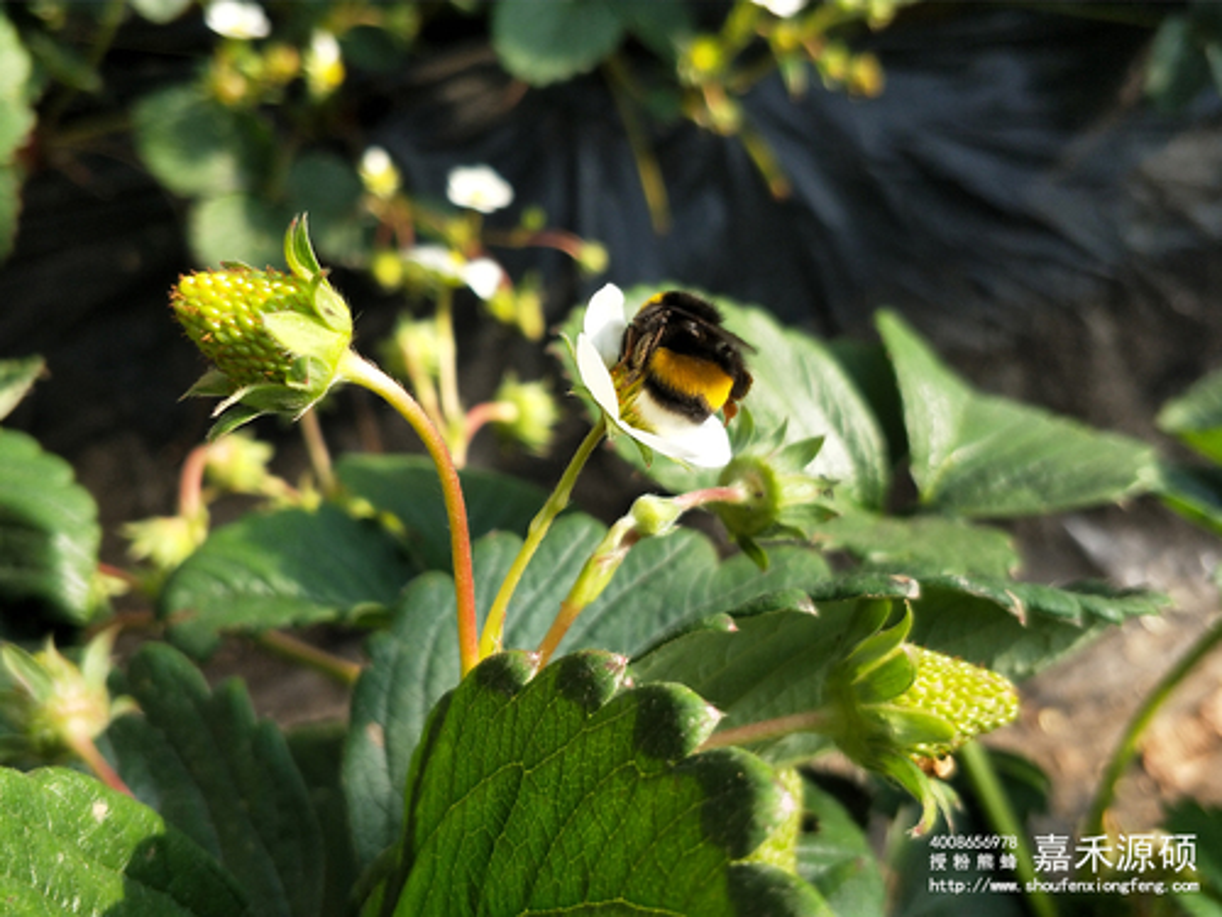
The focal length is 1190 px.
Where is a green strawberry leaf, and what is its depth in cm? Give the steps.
Pixel: (819, 634)
Opposite edges: (639, 678), (1157, 595)
Span in pixels = √((1157 − 639)² + (678 − 595)²) = 525 px
Actual span ≈ 6.6 cm
Depth = focal length × actual span / span in pixels = 1190 × 6.6 / 525 = 15.0 cm
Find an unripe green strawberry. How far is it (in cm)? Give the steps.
Pixel: (267, 333)
Opposite edges: (228, 431), (304, 218)
Span in pixels = √((304 − 228)² + (431 − 218)²) = 226 px
Actual span ≈ 2.5 cm
Depth = focal length × actual span / span in pixels = 1190 × 2.5 / 226 = 13.2 cm
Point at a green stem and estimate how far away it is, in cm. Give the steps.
Pixel: (448, 492)
Opposite edges: (350, 350), (477, 661)
Span in pixels = √((477 − 350)² + (661 − 350)²) = 336 px
Actual span ≈ 3.8 cm
Depth = focal length × actual span / span in pixels = 1190 × 3.8 / 336 = 13.5 cm
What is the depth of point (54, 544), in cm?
19.2
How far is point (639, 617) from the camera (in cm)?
16.7
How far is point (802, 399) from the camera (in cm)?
21.6
